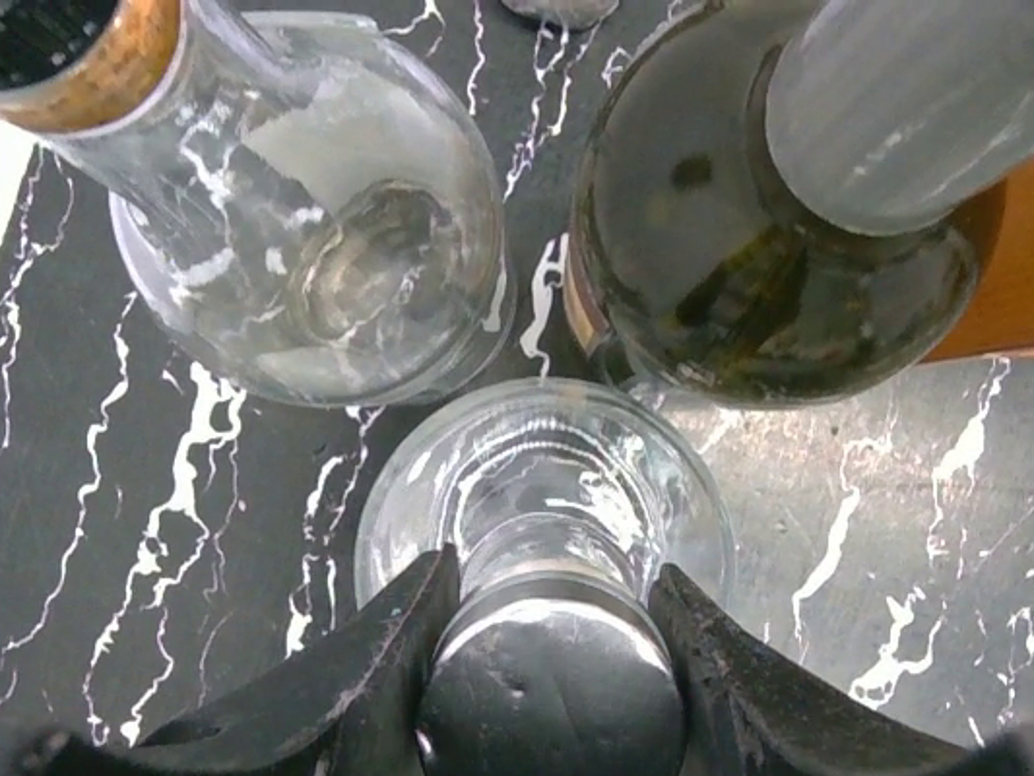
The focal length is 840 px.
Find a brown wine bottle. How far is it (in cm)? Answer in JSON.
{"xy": [771, 309], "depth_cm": 12.4}
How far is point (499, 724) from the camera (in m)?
0.101
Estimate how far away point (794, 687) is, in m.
0.088
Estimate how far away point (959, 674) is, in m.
0.339
